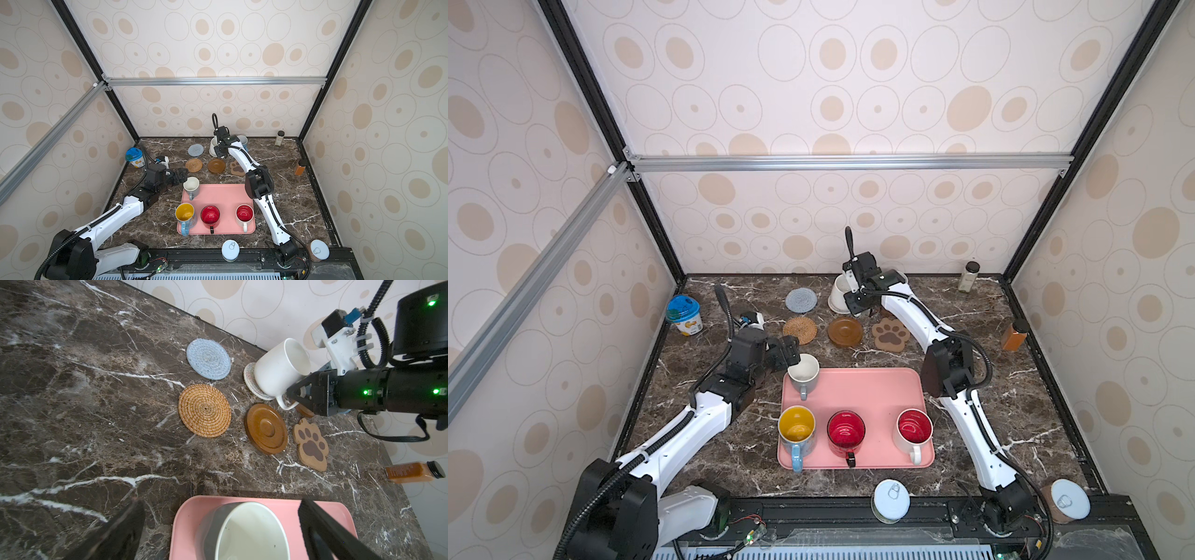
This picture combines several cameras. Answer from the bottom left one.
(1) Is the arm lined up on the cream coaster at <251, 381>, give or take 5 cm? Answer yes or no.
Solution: no
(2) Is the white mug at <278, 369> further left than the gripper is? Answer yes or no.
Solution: no
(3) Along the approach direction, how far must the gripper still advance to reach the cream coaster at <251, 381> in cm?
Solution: Something like 31.8 cm.
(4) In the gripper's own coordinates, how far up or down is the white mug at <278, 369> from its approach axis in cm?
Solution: Looks like 3.2 cm up.
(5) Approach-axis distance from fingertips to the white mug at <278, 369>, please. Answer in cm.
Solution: Roughly 25.8 cm.
